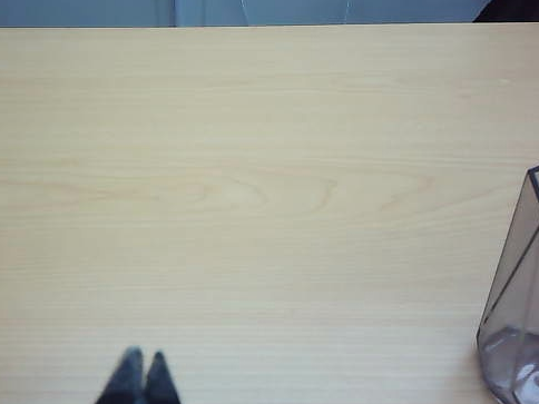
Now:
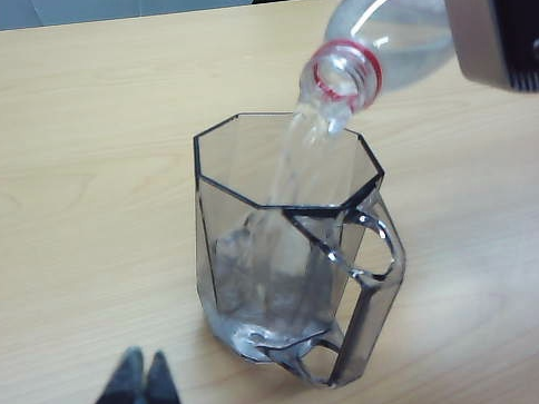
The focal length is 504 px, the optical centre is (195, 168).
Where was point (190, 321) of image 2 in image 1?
[458, 365]
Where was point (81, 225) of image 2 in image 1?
[328, 232]
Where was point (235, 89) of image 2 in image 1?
[492, 115]
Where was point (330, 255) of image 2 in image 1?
out of view
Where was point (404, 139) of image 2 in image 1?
out of view
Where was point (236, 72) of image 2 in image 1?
[492, 97]
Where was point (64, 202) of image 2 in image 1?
[308, 204]
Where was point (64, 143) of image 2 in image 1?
[304, 144]
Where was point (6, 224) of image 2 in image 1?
[253, 214]
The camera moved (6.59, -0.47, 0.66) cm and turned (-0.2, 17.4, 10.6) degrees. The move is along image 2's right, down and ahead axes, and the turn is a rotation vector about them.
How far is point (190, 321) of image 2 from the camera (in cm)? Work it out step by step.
Match in image 1: (458, 365)
Lens distortion: small
Without the rotation = (458, 365) rotated by (0.2, -17.4, -10.6) degrees = (313, 309)
Disparity in x = 313 − 190 = 123 px
Pixels from centre = 313 − 195 = 118 px
Depth = (focal length × move right − pixels from centre × move ahead) / disparity = (504 × 6.59 − 118 × 0.66) / 123 = (3321.36 − 77.88) / 123 = 3243.48 / 123 = 26.4 cm
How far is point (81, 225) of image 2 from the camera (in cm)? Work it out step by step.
Match in image 1: (328, 232)
Lens distortion: small
Without the rotation = (328, 232) rotated by (0.2, -17.4, -10.6) degrees = (182, 217)
Disparity in x = 182 − 81 = 101 px
Pixels from centre = 182 − 195 = -13 px
Depth = (focal length × move right − pixels from centre × move ahead) / disparity = (504 × 6.59 − (-13) × 0.66) / 101 = (3321.36 − (-8.58)) / 101 = 3329.94 / 101 = 33.0 cm
